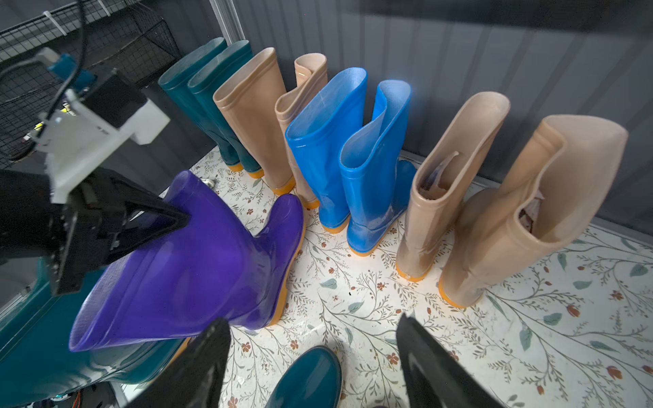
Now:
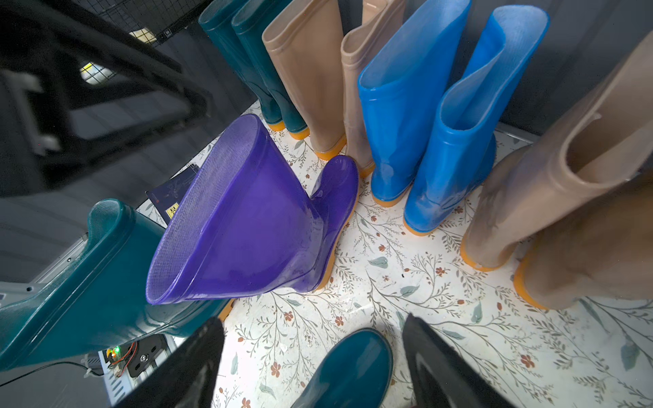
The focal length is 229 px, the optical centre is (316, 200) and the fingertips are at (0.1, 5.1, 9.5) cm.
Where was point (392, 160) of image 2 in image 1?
[328, 193]
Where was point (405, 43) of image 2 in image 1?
[325, 103]
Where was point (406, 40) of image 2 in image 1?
[325, 101]
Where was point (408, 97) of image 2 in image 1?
[328, 143]
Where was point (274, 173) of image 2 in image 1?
[208, 218]
